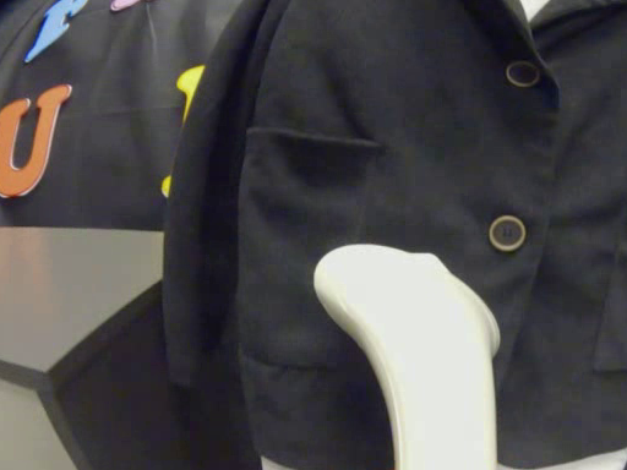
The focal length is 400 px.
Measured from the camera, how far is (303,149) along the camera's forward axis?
0.725ft

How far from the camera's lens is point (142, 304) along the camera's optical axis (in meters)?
0.280

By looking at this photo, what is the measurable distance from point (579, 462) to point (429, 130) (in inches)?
12.27

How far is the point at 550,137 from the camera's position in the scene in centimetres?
20.6

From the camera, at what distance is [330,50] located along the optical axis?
0.221m

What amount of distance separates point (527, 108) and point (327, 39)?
0.437 feet

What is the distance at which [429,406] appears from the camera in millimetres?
102

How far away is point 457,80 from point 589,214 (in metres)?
0.131

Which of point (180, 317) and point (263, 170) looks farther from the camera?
point (180, 317)

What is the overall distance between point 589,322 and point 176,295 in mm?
296

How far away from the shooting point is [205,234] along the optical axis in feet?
0.925

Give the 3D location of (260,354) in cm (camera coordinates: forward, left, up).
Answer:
(23.0, 3.6, -8.0)

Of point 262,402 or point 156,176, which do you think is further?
point 156,176

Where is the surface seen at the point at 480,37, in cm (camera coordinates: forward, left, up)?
(20.6, -8.6, 15.2)

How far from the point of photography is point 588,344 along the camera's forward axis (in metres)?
0.213

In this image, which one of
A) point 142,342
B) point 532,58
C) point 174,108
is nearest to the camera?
point 532,58

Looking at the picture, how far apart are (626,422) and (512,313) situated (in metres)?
0.174

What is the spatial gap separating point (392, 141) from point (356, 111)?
0.097 feet

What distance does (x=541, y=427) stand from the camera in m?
0.212

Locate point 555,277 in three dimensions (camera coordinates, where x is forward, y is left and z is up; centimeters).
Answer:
(21.2, -15.0, -2.6)

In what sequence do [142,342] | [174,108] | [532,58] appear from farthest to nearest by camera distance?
[174,108], [142,342], [532,58]

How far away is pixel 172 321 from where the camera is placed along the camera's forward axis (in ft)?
0.917

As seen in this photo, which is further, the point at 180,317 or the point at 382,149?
the point at 180,317
